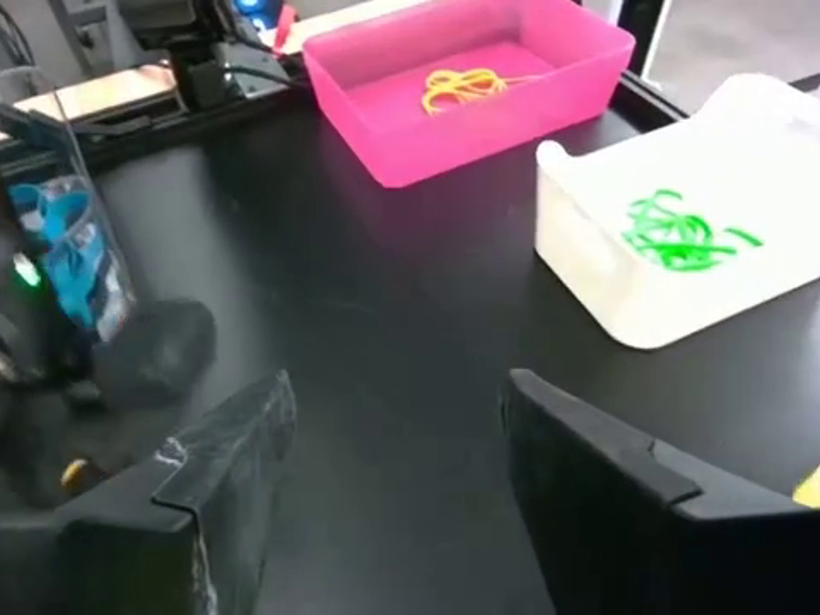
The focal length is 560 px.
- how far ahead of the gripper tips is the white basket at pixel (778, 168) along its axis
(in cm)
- 31.4 centimeters more.
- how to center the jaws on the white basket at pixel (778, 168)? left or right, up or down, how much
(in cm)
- Shift it 29.9 centimeters right and 0.8 centimeters up.
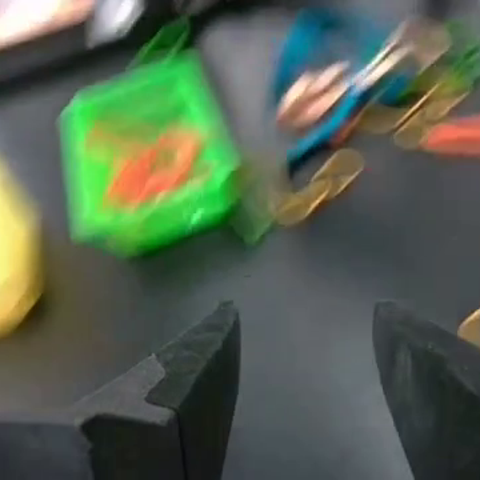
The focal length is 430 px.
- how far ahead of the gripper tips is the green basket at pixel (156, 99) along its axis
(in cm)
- 32.0 centimeters more.
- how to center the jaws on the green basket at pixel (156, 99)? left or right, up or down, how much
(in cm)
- Shift it 11.5 centimeters left and 4.5 centimeters up.
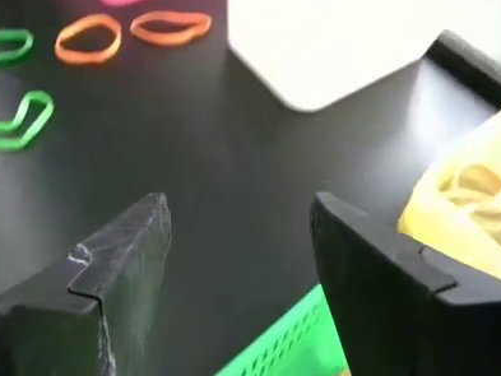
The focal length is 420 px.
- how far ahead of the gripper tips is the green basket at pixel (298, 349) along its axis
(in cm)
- 8.4 centimeters more.
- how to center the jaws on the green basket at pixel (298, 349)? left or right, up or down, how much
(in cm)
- Shift it 4.2 centimeters right and 13.8 centimeters down.
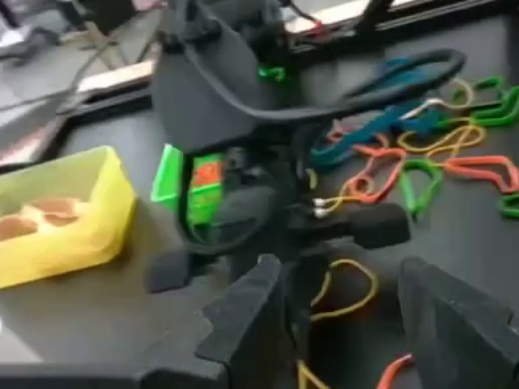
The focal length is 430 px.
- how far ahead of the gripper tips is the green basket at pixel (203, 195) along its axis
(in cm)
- 29.2 centimeters more.
